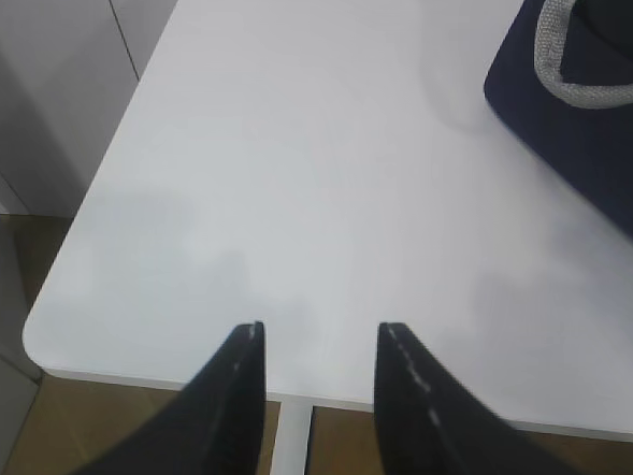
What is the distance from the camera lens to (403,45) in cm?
48.3

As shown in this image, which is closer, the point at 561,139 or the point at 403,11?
the point at 561,139

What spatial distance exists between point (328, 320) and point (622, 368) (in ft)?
0.56

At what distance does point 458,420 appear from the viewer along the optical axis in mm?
85

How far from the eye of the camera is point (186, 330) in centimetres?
32.7

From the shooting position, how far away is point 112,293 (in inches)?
13.44

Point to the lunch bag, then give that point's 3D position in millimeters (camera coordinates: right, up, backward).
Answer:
(601, 123), at (177, 71, -331)

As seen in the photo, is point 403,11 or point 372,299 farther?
point 403,11

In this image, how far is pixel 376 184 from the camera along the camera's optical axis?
391mm

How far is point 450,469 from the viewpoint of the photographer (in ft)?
0.26

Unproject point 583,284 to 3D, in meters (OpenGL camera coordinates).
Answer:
(0.170, -0.030, -0.342)

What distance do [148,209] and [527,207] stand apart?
270mm

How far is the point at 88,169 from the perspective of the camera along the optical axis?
109.2 cm

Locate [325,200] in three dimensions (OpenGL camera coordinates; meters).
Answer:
(0.006, 0.027, -0.383)

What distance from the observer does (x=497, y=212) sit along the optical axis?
1.231 ft

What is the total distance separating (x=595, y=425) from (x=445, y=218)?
152mm

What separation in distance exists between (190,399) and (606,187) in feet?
1.12

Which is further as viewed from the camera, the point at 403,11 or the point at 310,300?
the point at 403,11
